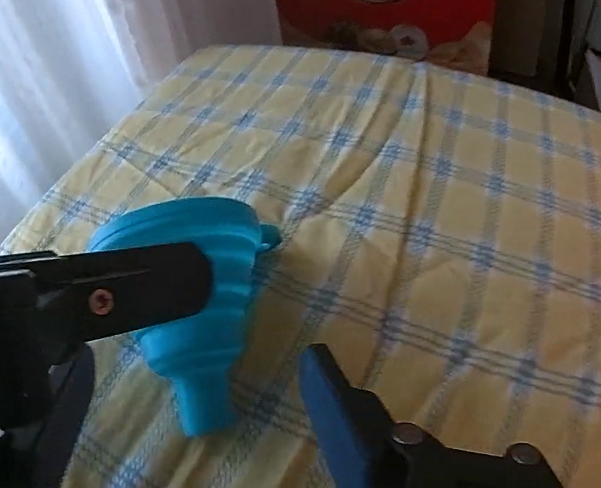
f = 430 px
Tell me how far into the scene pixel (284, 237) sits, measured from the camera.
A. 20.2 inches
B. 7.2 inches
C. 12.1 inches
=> B
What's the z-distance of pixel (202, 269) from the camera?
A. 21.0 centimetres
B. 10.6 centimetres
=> B
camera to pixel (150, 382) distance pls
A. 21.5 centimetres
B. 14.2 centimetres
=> B
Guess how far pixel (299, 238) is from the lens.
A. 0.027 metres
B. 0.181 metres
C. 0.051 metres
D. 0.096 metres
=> B
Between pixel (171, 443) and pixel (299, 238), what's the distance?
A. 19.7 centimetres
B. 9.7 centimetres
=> B
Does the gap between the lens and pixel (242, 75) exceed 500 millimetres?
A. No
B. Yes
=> A
